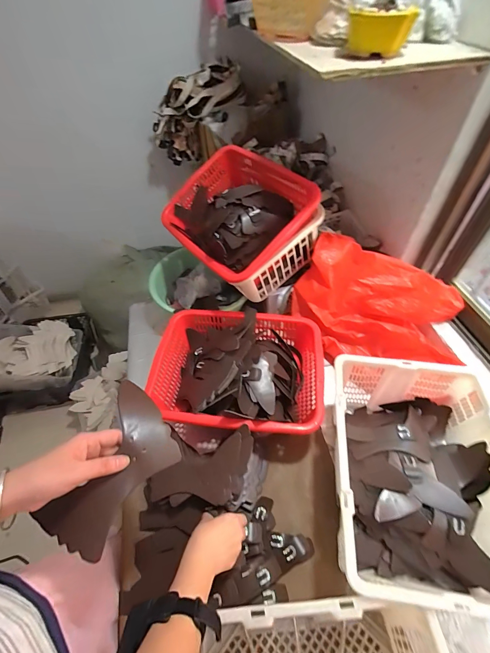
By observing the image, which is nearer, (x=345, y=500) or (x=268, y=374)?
(x=345, y=500)

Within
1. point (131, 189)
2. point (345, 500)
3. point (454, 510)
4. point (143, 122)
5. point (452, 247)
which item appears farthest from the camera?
point (131, 189)

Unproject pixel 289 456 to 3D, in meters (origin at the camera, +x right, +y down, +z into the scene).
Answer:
(0.101, 0.295, 0.694)

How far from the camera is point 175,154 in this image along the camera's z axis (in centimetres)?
138.2

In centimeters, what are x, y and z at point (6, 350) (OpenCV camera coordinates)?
(-109.5, 11.1, 140.0)

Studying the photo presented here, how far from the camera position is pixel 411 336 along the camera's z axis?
2.511 feet

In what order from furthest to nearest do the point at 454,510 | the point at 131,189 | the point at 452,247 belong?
the point at 131,189 > the point at 452,247 > the point at 454,510

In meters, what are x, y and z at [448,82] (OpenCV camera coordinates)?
(0.405, -0.486, 0.607)

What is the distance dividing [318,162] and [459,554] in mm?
1184

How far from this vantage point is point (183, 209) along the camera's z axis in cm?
90.7

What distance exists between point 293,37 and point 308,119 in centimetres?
72.6

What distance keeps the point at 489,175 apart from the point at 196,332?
777 mm

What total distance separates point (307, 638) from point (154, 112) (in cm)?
167.4

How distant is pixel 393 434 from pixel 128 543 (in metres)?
0.580

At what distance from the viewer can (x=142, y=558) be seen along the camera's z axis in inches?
22.72

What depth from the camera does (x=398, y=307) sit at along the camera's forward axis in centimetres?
77.9

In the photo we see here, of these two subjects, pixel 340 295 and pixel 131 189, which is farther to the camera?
pixel 131 189

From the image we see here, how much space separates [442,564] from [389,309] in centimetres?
52.7

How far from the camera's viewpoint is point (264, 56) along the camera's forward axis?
103.7 centimetres

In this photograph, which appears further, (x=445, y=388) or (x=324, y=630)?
(x=445, y=388)

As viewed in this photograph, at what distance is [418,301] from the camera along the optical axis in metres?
0.757

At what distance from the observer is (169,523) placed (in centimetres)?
60.2

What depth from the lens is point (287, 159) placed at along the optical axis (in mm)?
1181
